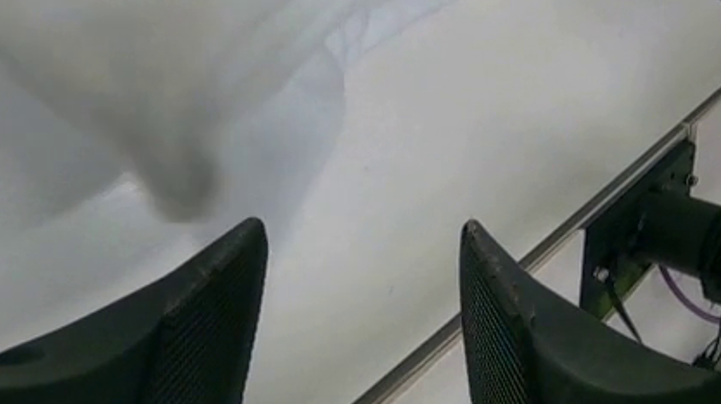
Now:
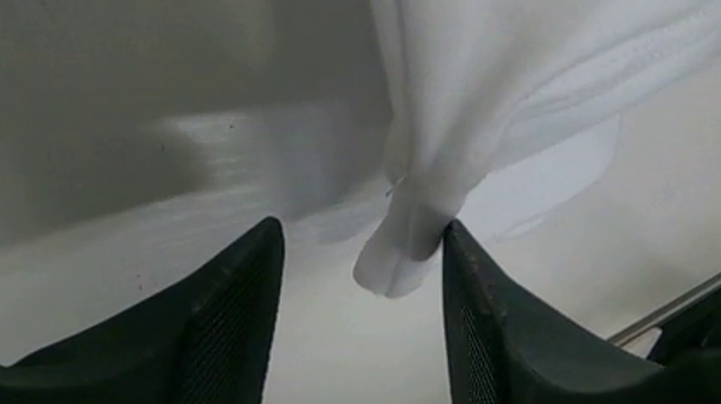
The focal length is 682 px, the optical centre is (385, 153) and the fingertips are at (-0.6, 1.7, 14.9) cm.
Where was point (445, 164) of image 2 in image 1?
[147, 166]
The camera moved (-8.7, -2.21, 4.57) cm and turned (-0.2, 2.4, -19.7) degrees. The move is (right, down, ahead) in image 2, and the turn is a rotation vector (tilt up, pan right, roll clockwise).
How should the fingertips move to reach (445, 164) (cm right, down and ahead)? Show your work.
Same point in image 1: (147, 166)
Lens distortion: small
With the camera's turn undone = (147, 166) rotated by (0.2, -2.4, 19.7) degrees = (125, 77)
Parallax in x = 125 - 445 = -320 px
Pixels from centre = 125 - 385 = -260 px
Depth = (focal length * move right - pixels from centre * move ahead) / parallax = (682 * (-8.7) - (-260) * 4.57) / (-320) = (-5933.4 - (-1188.2)) / (-320) = -4745.2 / (-320) = 14.8 cm
Right of the camera = (x - centre x) * depth / focal length = (445 - 385) * 14.8 / 682 = 1.3 cm
Down from the camera = (y - centre y) * depth / focal length = (164 - 153) * 14.8 / 682 = 0.2 cm
From the fingertips = (right, down, depth) - fingertips = (1.3, 0.2, 14.8) - (-0.6, 1.7, 14.9) = (1.9, -1.5, -0.1) cm
Between the fingers? maybe
